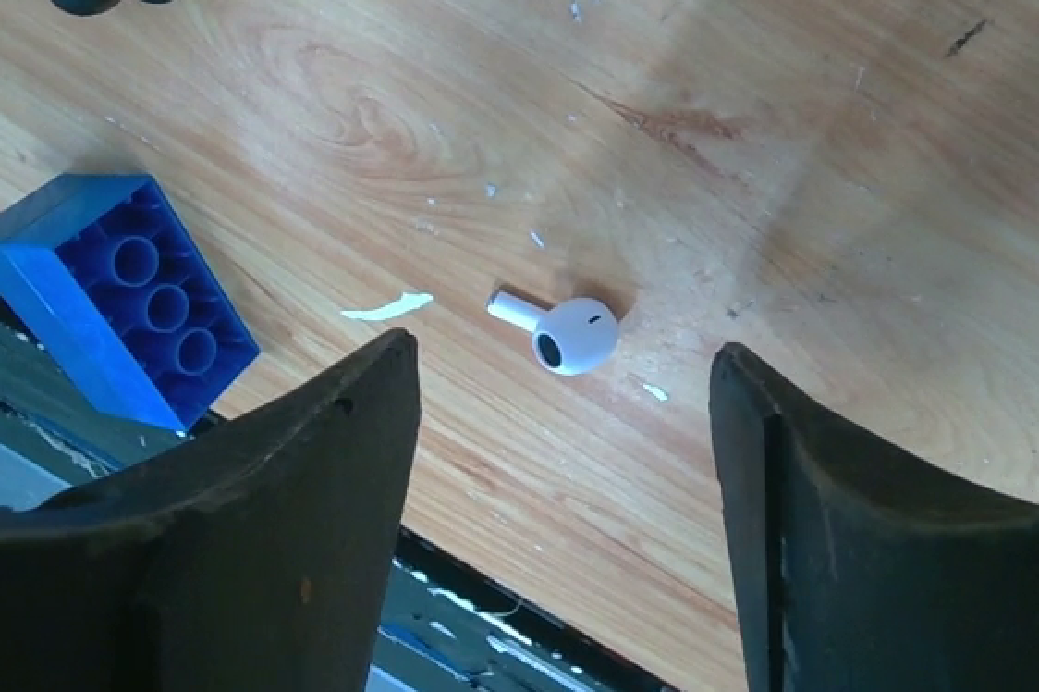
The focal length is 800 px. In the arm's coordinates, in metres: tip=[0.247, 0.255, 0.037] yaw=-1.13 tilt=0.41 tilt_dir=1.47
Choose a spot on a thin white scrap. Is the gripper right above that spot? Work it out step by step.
Thin white scrap: pixel (389, 309)
Where the gripper would land: (605, 273)
Gap right in the picture ≈ -0.059 m
Gap up in the picture ≈ -0.030 m
Picture right, in the arm's axes = (cos(yaw), sin(yaw)) = (cos(-1.13), sin(-1.13)) = (0.427, -0.904)
Picture up, in the arm's axes = (-sin(yaw), cos(yaw)) = (0.904, 0.427)
Move = gap right · picture right + gap up · picture up = -0.059 · (0.427, -0.904) + (-0.030) · (0.904, 0.427) = (-0.052, 0.041) m
Target = tip + move = (0.247, 0.255) + (-0.052, 0.041) = (0.195, 0.296) m
Distance to move = √((-0.052)² + 0.041²) = 0.066 m
Lined up (within 0.02 m)? 0.066 ≥ 0.02, so no
